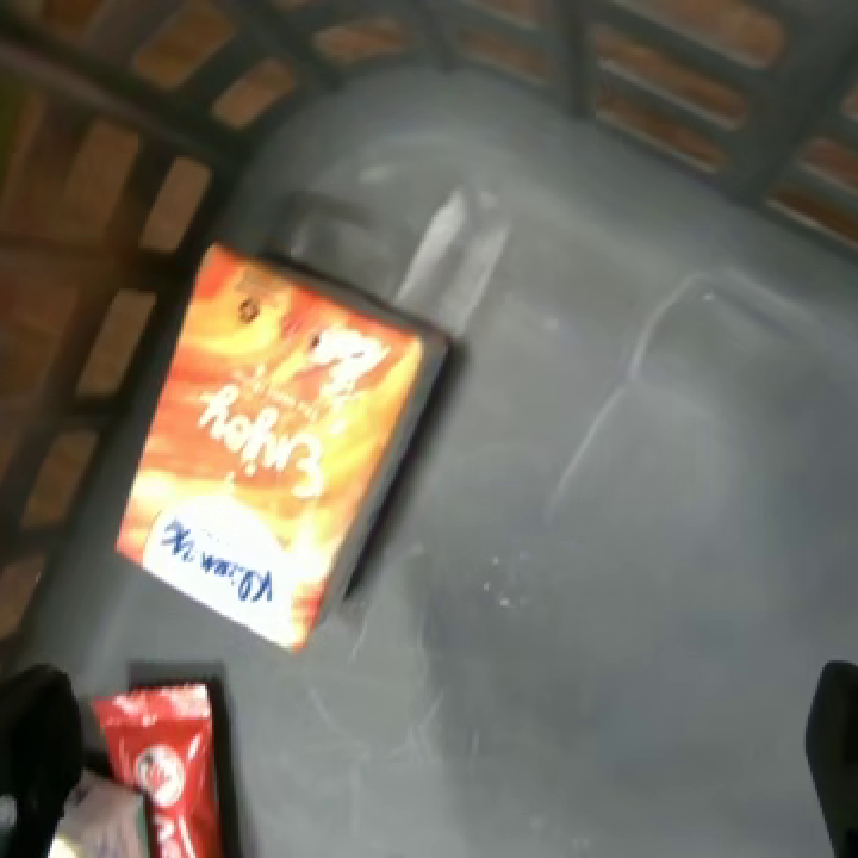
If the wrist turned the camera toward the red Nescafe pack, would it be turning left or right?
a) right
b) left
b
To check whether a tray fits between them, you run a ruler from the red Nescafe pack toward the orange packet at x=303, y=370. Which way in the picture does it point, right or left?
a) right
b) left
a
If objects were handed over in order from the top of the image to the bottom, which of the red Nescafe pack or the orange packet at x=303, y=370 would be handed over last?
a) the red Nescafe pack
b) the orange packet
a
Suppose the gripper picks items starting from the bottom of the frame and working up. Which of the orange packet at x=303, y=370 or the red Nescafe pack does it pick second?
a) the orange packet
b) the red Nescafe pack
a
